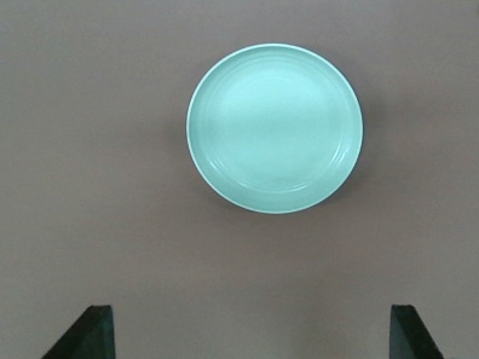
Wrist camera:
Q: How big is the gap between the gripper tips and the mint-green plate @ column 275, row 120 (inches)? No need to be exact. Reply in plain English.
A: 15 in from the fingertips.
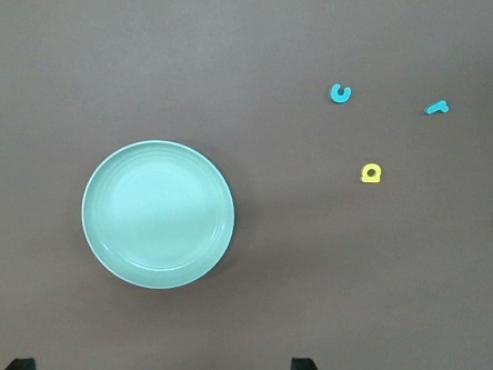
Q: How big is the gap between the gripper tips and the mint-green plate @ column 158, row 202 (inches)? No need to be exact. Reply in plain English.
A: 16 in from the fingertips.
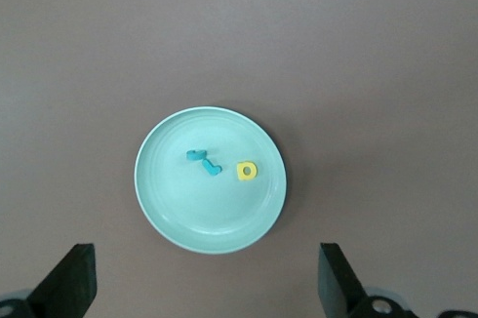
Q: How big is the gap between the gripper tips and the mint-green plate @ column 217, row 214 (inches)? No need to be exact. Reply in plain English.
A: 14 in from the fingertips.
